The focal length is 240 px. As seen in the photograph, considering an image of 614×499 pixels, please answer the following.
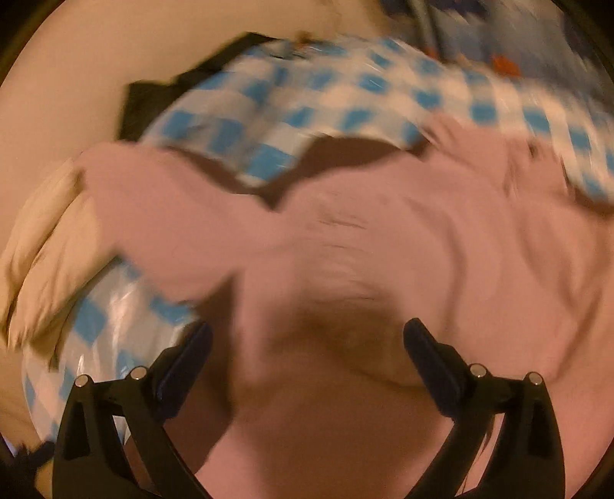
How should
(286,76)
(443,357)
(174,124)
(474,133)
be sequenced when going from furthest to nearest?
1. (286,76)
2. (174,124)
3. (474,133)
4. (443,357)

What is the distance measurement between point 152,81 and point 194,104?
0.188 m

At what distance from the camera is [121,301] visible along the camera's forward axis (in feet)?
0.684

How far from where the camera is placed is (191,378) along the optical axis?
0.282 ft

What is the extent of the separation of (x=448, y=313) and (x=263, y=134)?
0.357 m

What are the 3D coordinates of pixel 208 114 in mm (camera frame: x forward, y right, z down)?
(310, -160, -232)

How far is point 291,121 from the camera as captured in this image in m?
0.353

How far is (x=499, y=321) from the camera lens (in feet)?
0.494

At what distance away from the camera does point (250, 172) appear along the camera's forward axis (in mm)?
322

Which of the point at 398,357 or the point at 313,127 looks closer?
the point at 398,357

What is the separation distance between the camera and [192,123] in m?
0.310

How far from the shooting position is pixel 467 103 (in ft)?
0.961

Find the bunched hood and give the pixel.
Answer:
[345, 276]

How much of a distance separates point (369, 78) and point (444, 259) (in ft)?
1.233

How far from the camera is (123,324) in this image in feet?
0.646

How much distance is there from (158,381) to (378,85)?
491 mm

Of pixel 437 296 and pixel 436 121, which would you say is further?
pixel 436 121

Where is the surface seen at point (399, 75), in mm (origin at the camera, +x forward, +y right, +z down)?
(345, 186, -367)
